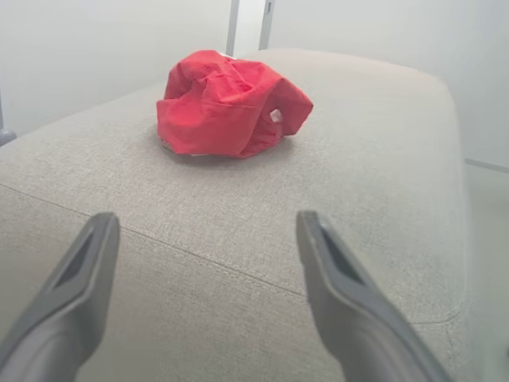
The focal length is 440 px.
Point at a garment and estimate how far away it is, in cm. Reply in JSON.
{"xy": [232, 106], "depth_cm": 42.0}
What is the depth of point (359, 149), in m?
0.527
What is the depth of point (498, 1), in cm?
106.7
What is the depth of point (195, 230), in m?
0.382
